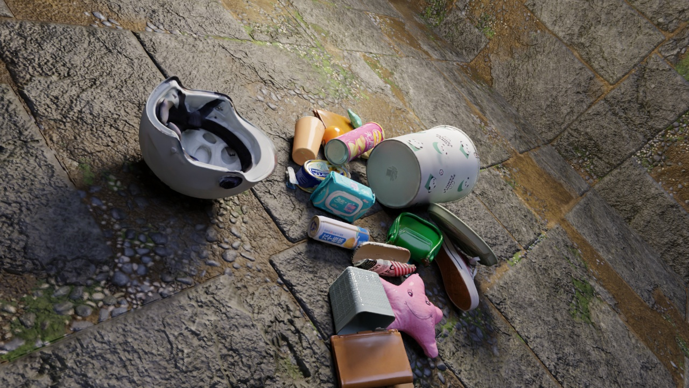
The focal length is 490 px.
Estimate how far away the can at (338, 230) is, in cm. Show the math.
Opposite edges: (309, 223), (368, 241)
Actual span across the view ≈ 13.6 cm
Apparent span = √((368 − 309)² + (241 − 223)²) = 62 px
Distance = focal length × actual span / apparent span = 490 × 13.6 / 62 = 107.5 cm
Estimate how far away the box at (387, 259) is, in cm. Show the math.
Opposite edges: (352, 256), (415, 266)
Actual span across the view ≈ 14.5 cm
Apparent span = √((415 − 352)² + (266 − 256)²) = 64 px
Distance = focal length × actual span / apparent span = 490 × 14.5 / 64 = 111.0 cm
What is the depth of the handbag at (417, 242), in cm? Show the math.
Opposite edges: (392, 223), (438, 251)
Actual span across the view ≈ 13.2 cm
Apparent span = √((438 − 392)² + (251 − 223)²) = 54 px
Distance = focal length × actual span / apparent span = 490 × 13.2 / 54 = 119.8 cm
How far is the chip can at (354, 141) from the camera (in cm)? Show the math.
Opposite edges: (325, 157), (383, 130)
Actual span across the view ≈ 16.6 cm
Apparent span = √((383 − 325)² + (157 − 130)²) = 64 px
Distance = focal length × actual span / apparent span = 490 × 16.6 / 64 = 127.1 cm
